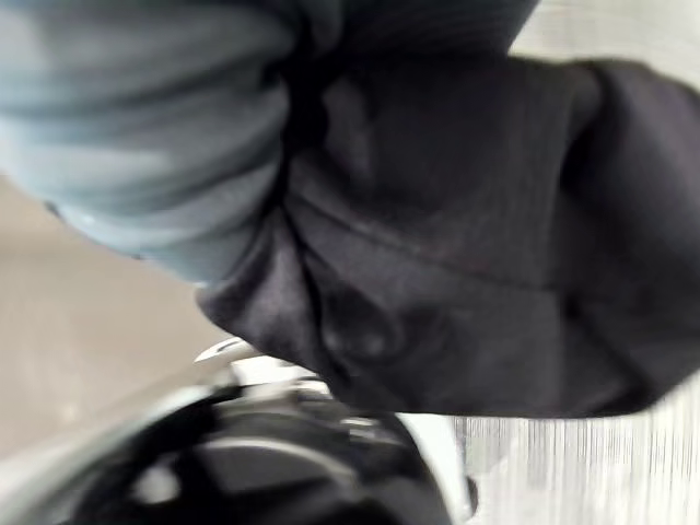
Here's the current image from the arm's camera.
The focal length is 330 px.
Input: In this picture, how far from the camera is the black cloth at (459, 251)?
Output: The camera is 7.3 cm from the black cloth at (459, 251).
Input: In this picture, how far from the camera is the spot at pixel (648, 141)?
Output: The camera is 7.5 cm from the spot at pixel (648, 141).
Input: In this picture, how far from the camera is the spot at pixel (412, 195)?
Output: The camera is 7.5 cm from the spot at pixel (412, 195).
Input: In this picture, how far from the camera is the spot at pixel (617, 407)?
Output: The camera is 9.1 cm from the spot at pixel (617, 407).
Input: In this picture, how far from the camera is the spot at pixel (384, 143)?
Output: The camera is 7.5 cm from the spot at pixel (384, 143).
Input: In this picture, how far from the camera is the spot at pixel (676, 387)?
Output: The camera is 9.0 cm from the spot at pixel (676, 387).
